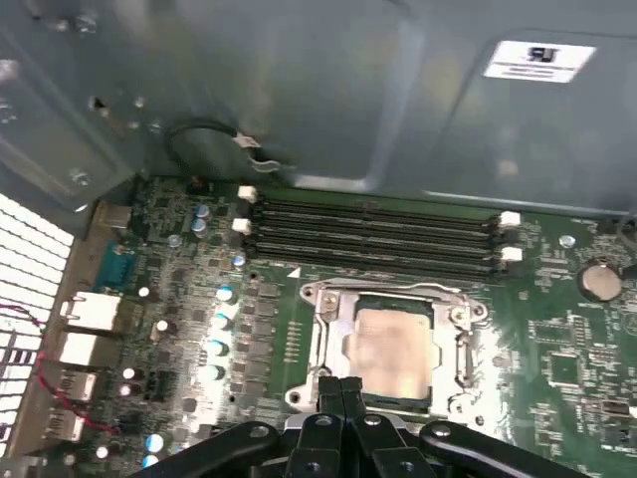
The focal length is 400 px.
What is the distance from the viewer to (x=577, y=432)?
0.643ft

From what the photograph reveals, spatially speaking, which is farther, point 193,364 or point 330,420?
point 193,364

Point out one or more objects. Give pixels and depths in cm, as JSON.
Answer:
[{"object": "case wall", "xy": [299, 90], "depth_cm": 16.6}, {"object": "cpu cover", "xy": [333, 338], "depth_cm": 20.7}]

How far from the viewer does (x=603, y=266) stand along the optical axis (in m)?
0.217

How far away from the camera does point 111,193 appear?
0.713 ft

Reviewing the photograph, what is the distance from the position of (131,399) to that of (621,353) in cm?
25.9

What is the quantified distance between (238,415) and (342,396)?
8.5 centimetres

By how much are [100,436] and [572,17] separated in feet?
0.846

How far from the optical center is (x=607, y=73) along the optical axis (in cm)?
13.5

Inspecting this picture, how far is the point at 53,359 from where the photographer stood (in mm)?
184

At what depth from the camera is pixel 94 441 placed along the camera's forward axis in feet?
0.628

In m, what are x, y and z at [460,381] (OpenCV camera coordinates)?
(0.073, 0.070, 0.199)

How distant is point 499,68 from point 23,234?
0.197 m

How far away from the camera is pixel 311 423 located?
0.113m

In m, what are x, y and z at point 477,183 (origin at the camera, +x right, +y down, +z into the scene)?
(0.089, -0.033, 0.216)

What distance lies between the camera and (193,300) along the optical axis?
0.220 metres

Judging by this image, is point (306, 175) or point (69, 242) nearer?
point (69, 242)

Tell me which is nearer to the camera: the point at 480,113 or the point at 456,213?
the point at 480,113
